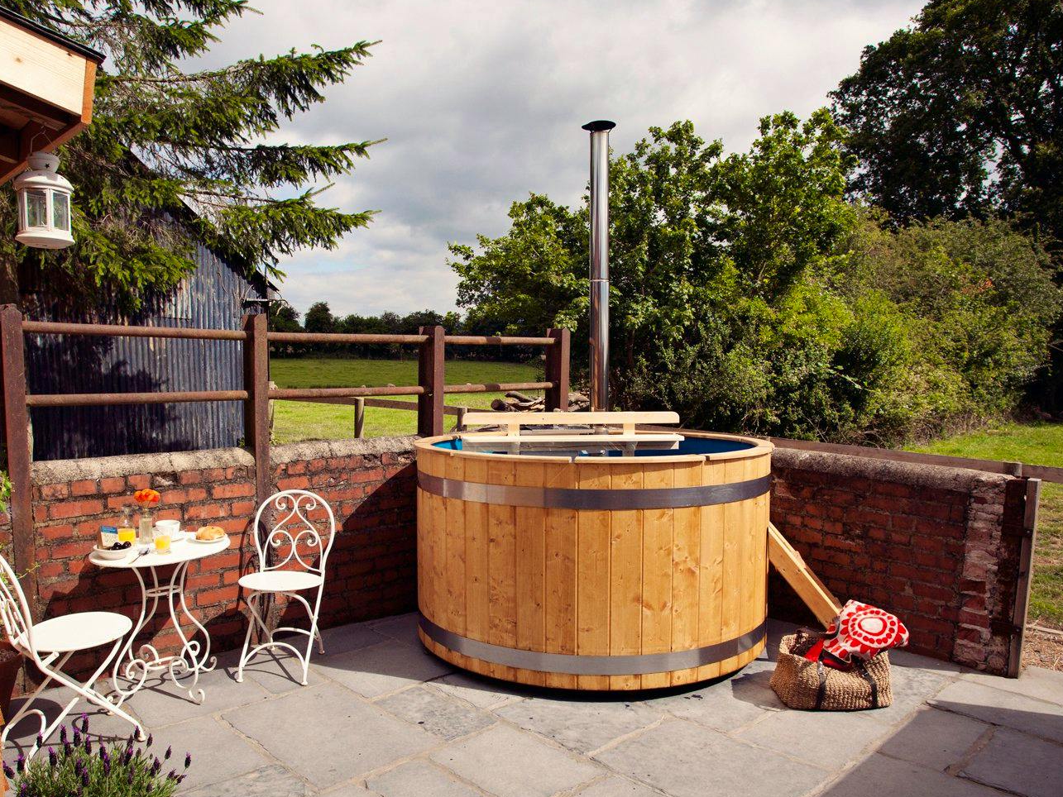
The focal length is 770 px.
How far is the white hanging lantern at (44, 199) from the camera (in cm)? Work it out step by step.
Endpoints: (42, 151), (44, 248)
Real size ≈ 38.8 cm
Size in pixels = √((44 − 42)² + (248 − 151)²) = 97 px
Depth = focal length × real size / size in pixels = 770 × 38.8 / 97 = 308.0 cm
